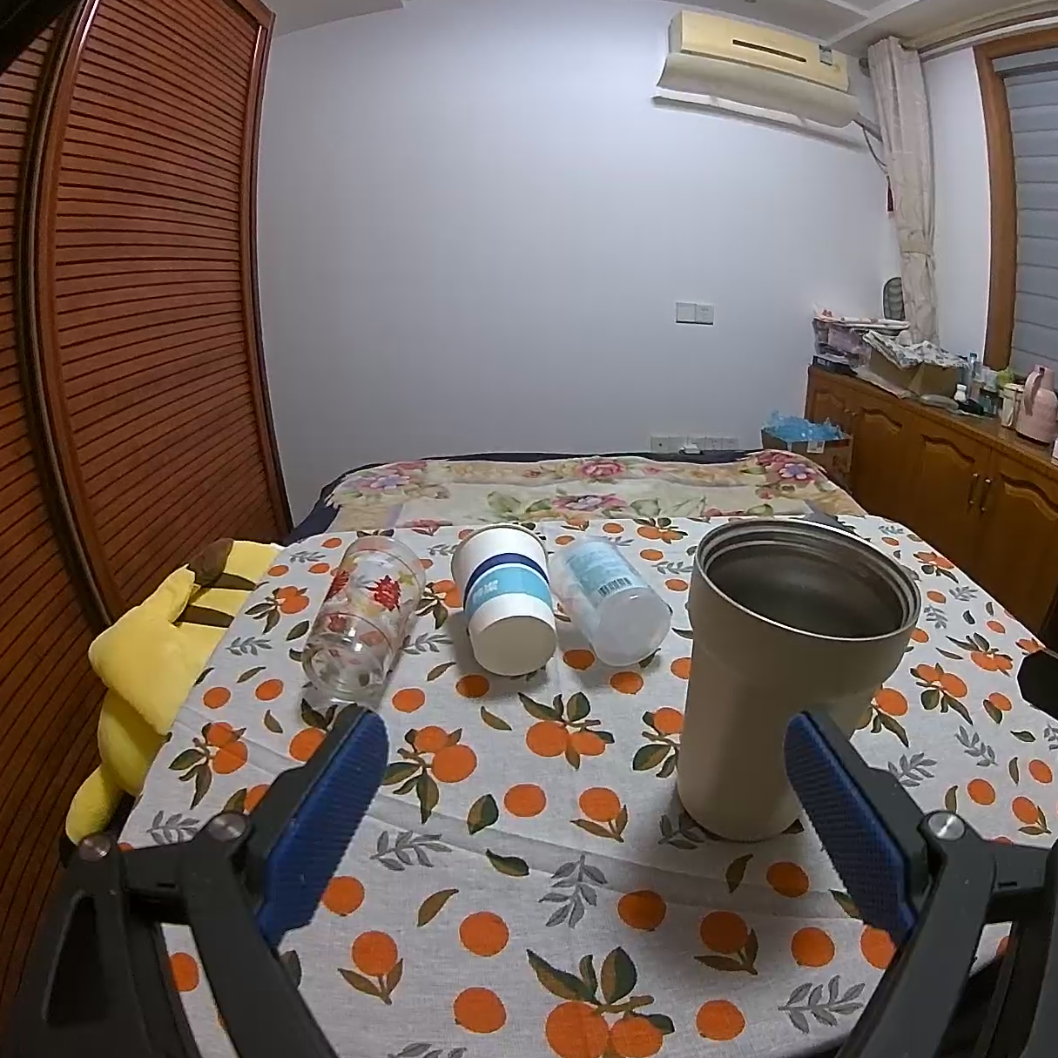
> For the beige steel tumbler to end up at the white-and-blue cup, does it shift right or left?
left
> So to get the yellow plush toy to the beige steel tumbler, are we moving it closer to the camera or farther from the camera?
closer
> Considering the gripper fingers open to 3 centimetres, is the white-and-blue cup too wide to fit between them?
Yes
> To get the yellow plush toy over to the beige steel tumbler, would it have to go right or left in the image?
right
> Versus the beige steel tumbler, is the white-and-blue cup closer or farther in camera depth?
farther
